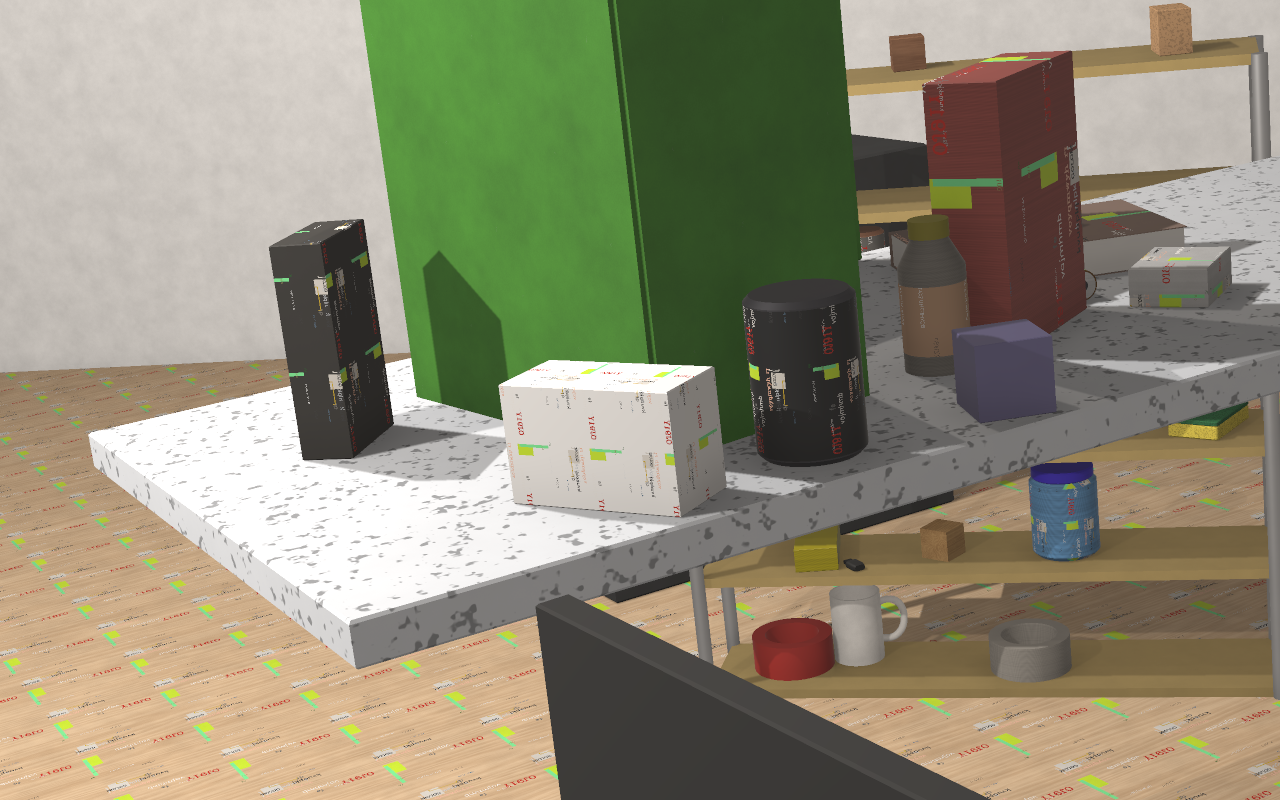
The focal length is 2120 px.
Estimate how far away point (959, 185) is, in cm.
155.8
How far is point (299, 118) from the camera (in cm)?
503.1
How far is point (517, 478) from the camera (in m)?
1.36
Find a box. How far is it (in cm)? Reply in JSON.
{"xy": [1010, 184], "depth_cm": 155.1}
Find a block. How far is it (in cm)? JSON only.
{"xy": [1004, 370], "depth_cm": 141.6}
